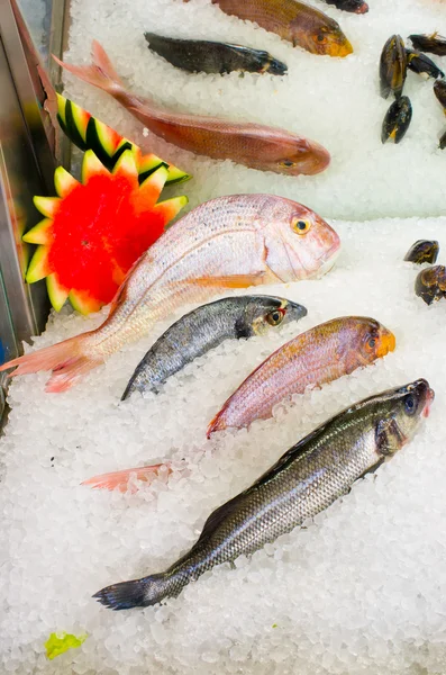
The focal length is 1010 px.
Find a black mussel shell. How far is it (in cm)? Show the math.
Pixel: (392, 66)
Endpoints: (387, 97), (396, 35)
Apparent size = √((396 - 387)² + (97 - 35)²) = 63 px
True size ≈ 8.4 cm
Depth = focal length × true size / apparent size = 1010 × 8.4 / 63 = 134.7 cm
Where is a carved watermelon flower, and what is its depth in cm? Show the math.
Pixel: (97, 230)
Endpoints: (48, 294), (162, 164)
Apparent size = √((162 - 48)² + (294 - 164)²) = 173 px
True size ≈ 21.1 cm
Depth = focal length × true size / apparent size = 1010 × 21.1 / 173 = 123.2 cm
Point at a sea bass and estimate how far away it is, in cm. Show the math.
Pixel: (289, 491)
Endpoints: (114, 609), (430, 389)
Apparent size = √((430 - 114)² + (609 - 389)²) = 385 px
True size ≈ 37.0 cm
Depth = focal length × true size / apparent size = 1010 × 37.0 / 385 = 97.1 cm
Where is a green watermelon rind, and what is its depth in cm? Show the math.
Pixel: (102, 142)
Endpoints: (57, 115), (181, 182)
Apparent size = √((181 - 57)² + (182 - 115)²) = 141 px
True size ≈ 17.5 cm
Depth = focal length × true size / apparent size = 1010 × 17.5 / 141 = 125.4 cm
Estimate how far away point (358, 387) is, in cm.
106.3
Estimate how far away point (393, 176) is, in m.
1.392
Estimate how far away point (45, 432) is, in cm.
112.4
